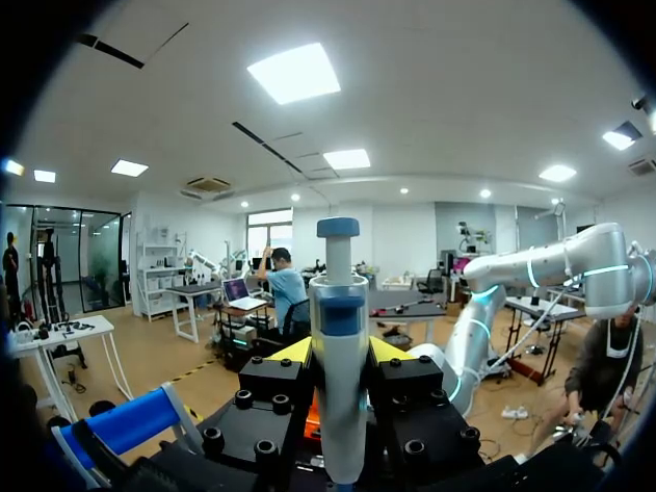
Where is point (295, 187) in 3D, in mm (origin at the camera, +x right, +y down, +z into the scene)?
(-632, -1137, 4183)

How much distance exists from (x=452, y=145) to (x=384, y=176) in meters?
1.464

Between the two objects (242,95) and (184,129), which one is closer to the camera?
(242,95)

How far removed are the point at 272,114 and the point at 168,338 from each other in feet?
10.851

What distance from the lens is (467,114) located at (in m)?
1.637

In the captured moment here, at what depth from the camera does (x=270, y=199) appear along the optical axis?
4.976 metres

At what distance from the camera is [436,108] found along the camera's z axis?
168.0 centimetres

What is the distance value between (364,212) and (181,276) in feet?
14.846

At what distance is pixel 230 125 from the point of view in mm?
1979

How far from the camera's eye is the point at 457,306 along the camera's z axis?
376.8 centimetres

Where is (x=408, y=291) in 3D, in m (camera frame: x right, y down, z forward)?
(1.019, 0.580, 2.646)

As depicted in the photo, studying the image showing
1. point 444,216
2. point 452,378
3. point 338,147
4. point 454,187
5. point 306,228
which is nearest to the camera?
point 452,378

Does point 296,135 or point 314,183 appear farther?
point 314,183

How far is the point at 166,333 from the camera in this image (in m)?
2.652

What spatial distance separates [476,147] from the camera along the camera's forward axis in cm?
223.7

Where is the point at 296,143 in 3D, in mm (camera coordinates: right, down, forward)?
(-406, -1308, 2574)

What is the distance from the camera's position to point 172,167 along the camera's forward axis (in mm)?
2679

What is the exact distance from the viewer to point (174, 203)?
4071 millimetres

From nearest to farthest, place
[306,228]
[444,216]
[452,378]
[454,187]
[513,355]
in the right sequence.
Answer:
[452,378], [513,355], [454,187], [444,216], [306,228]

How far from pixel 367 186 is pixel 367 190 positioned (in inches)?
10.97

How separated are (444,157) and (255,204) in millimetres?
4368

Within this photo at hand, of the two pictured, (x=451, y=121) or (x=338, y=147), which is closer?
(x=451, y=121)

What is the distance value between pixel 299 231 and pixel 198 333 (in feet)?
11.894
